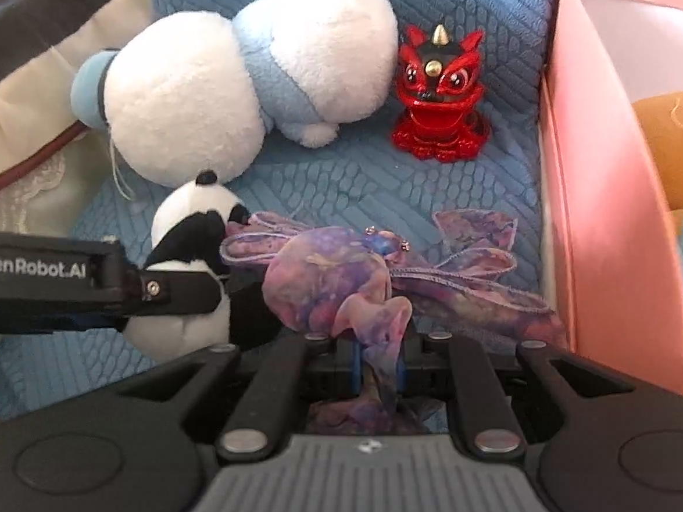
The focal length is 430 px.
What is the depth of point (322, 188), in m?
0.281
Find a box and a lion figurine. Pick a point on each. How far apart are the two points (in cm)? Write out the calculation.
Box: pixel (621, 180), depth ≈ 14.5 cm
Lion figurine: pixel (438, 99), depth ≈ 26.5 cm
Gap in the image plane ≈ 8.3 cm
Depth gap = 26.5 − 14.5 = 12.0 cm
Distance = √(gap in the image plane² + depth gap²) = √(8.3² + 12.0²) = 14.6 cm
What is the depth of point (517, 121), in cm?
31.2
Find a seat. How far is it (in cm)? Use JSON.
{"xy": [342, 180], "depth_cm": 28.4}
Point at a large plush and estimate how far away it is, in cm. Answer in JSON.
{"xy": [226, 87], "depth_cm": 25.1}
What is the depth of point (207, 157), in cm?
26.5
